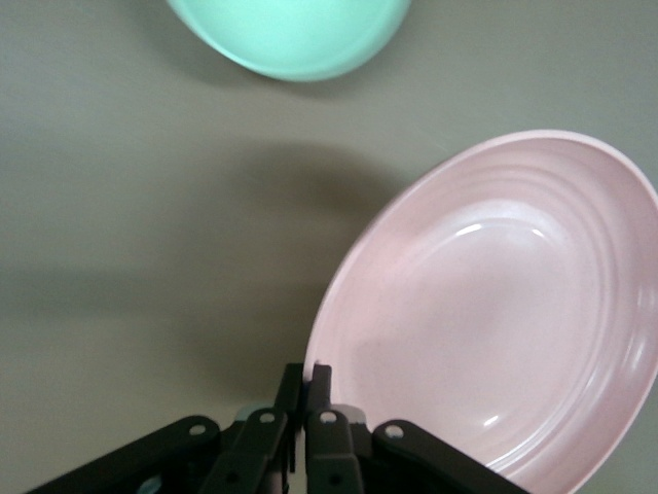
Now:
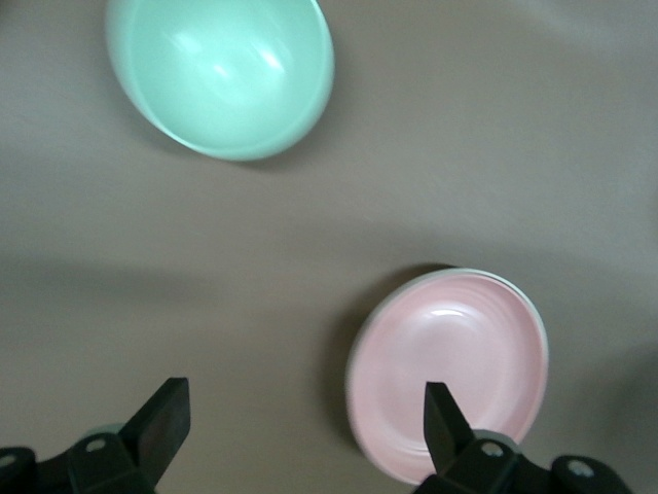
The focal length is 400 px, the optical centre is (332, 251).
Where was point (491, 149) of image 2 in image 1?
[580, 52]
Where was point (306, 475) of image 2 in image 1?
hidden
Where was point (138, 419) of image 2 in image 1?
on the gripper
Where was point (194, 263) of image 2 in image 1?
[249, 215]
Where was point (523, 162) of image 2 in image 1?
[616, 65]
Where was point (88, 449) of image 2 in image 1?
on the gripper
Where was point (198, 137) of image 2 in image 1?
[248, 55]
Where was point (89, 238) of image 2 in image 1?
[125, 194]
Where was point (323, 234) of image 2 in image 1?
[392, 169]
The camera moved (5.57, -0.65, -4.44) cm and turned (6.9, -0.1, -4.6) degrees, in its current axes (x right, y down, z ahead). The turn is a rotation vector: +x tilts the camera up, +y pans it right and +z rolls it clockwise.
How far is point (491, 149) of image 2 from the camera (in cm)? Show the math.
Same point in image 1: (580, 52)
Lens distortion: small
Without the rotation = (580, 52) rotated by (-6.9, 0.1, 4.6) degrees = (582, 128)
Disparity in x = 582 − 491 = 91 px
Pixels from centre = 582 − 332 = 250 px
Depth = (focal length × move right − pixels from centre × move ahead) / disparity = (400 × 5.57 − 250 × (-4.44)) / 91 = (2228 − (-1110)) / 91 = 3338 / 91 = 36.7 cm
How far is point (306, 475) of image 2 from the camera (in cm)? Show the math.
Same point in image 1: hidden, so can't triangulate
Depth ≈ 37.6 cm
